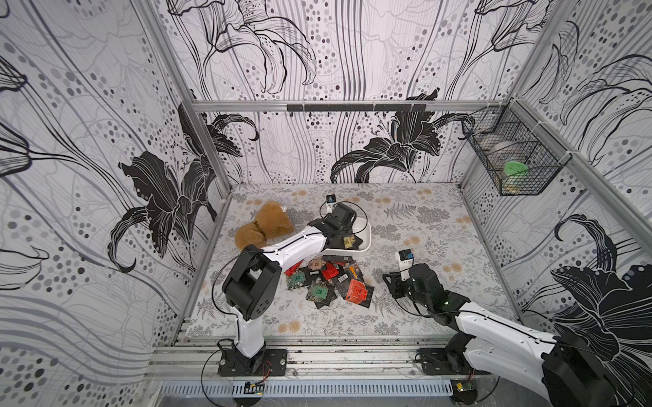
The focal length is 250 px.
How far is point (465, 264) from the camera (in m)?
0.964
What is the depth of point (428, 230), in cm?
106.9
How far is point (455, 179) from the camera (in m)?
1.256
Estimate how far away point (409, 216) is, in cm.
111.4
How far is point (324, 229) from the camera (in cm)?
65.9
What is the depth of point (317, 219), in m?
0.691
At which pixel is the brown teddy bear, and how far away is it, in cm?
(272, 220), 96.9 cm
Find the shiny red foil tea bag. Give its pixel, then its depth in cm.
(292, 269), 93.1 cm
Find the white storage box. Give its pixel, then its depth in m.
(361, 227), 1.077 m
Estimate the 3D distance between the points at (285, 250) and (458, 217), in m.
0.885
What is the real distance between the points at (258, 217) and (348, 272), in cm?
41.0
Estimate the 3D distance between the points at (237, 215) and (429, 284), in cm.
85.9
